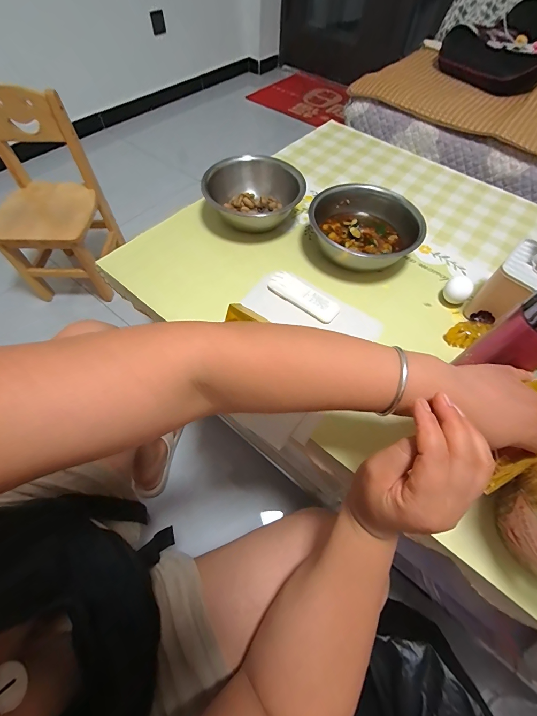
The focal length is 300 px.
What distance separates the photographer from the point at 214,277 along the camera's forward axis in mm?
578

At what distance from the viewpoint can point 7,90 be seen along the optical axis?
75.4 cm

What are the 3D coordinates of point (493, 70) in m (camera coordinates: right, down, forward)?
(0.846, -1.082, 1.139)

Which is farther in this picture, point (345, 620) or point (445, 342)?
point (445, 342)

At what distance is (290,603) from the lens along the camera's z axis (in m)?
0.283

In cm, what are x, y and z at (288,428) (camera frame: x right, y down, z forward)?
(2.7, 9.5, 40.6)

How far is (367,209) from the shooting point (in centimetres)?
59.5

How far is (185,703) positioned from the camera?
305 mm

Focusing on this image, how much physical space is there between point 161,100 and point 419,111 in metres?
1.565

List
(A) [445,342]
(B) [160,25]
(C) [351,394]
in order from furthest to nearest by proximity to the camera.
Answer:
(B) [160,25], (A) [445,342], (C) [351,394]

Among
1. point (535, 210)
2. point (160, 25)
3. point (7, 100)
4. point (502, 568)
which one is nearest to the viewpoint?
point (502, 568)

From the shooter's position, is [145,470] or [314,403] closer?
[314,403]

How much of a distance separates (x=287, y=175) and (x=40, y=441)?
2.034 ft

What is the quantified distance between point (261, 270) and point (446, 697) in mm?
789

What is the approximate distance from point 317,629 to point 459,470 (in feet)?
0.591

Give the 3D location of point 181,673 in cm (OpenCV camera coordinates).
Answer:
(-9.2, 33.3, 32.0)

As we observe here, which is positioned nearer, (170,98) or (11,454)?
(11,454)

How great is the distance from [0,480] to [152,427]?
86 millimetres

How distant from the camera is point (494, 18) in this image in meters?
1.279

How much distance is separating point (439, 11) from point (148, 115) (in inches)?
70.54

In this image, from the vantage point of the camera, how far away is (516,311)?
32.8 cm

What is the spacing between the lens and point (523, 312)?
1.040 ft

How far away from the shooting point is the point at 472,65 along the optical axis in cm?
117.6
